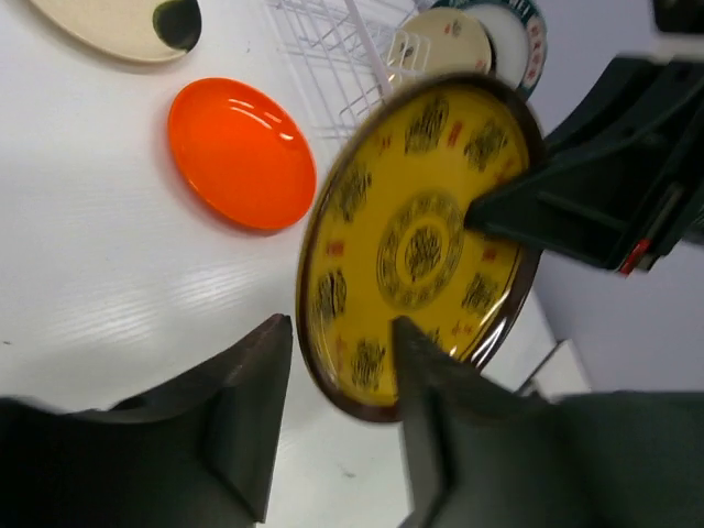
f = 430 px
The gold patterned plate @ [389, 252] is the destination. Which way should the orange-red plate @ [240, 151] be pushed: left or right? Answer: Right.
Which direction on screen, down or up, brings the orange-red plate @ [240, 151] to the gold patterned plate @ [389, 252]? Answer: Down.
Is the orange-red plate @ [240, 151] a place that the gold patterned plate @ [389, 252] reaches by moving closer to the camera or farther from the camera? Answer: Farther.
